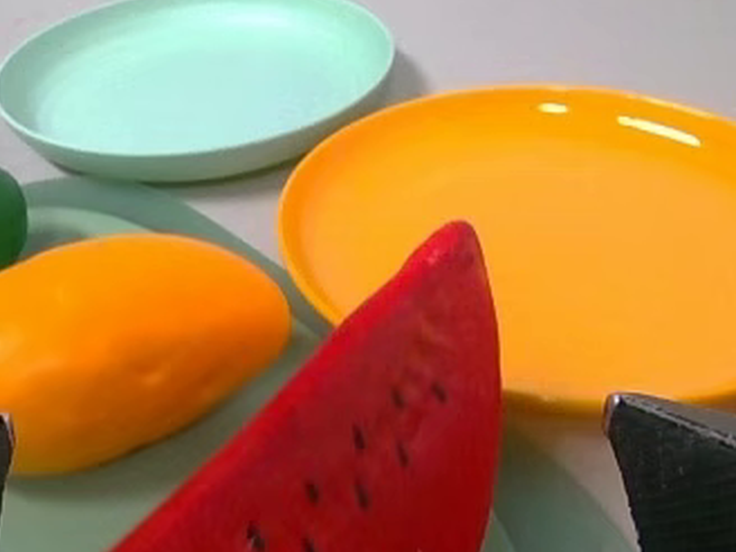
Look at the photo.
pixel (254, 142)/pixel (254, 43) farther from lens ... Pixel (254, 43).
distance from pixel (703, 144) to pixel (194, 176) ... 199 millimeters.
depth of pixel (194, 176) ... 364 millimeters.
